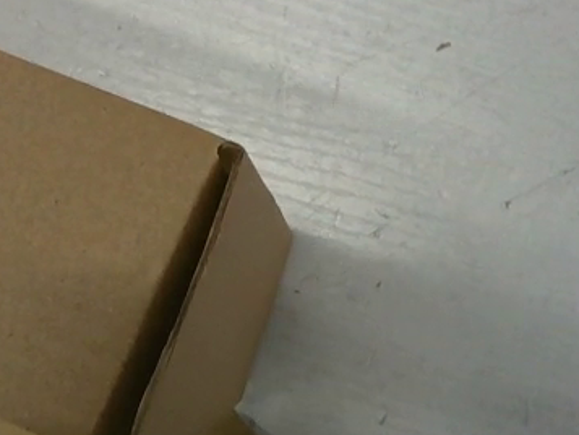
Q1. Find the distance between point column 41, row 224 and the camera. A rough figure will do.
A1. Maybe 9 cm.

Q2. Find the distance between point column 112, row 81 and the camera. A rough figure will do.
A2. Maybe 19 cm.

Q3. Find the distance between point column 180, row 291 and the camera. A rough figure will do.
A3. Maybe 9 cm.

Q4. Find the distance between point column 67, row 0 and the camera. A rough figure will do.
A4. Maybe 19 cm.

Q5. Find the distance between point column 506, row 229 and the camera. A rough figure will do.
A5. Maybe 17 cm.

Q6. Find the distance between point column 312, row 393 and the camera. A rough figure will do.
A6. Maybe 17 cm.

